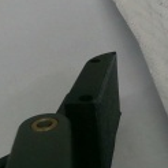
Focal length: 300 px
<question>What is the distance between the camera and the spot at <96, 7>? Reply in plain English.</question>
<answer>Close to 5.5in.</answer>
<question>Tell me how far into the scene the spot at <6, 119> sits, measured from the camera. Reply in plain English.</question>
<answer>About 4.8in.</answer>
<question>So how far away from us is the spot at <0, 122> in this picture? Reply in plain English.</question>
<answer>Depth: 4.8in.</answer>
<question>Please verify whether the lens is less than 8.3in from the spot at <94, 8>.</question>
<answer>Yes.</answer>
<question>Which one is more in the foreground, the spot at <70, 18> or the spot at <77, 113>? Reply in plain English.</question>
<answer>The spot at <77, 113>, I think.</answer>
